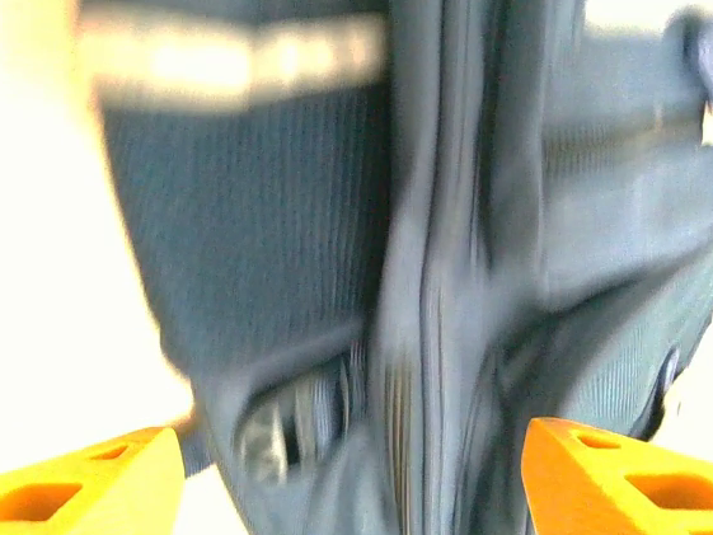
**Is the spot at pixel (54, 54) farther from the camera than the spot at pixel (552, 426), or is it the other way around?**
the spot at pixel (54, 54)

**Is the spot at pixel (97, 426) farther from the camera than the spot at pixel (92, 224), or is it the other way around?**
the spot at pixel (97, 426)

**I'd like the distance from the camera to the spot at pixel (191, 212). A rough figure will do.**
12cm

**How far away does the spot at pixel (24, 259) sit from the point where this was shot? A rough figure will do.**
13cm

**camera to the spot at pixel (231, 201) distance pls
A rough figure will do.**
12cm

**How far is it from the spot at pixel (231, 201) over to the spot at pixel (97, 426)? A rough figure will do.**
10cm

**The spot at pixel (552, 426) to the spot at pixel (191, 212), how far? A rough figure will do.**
9cm

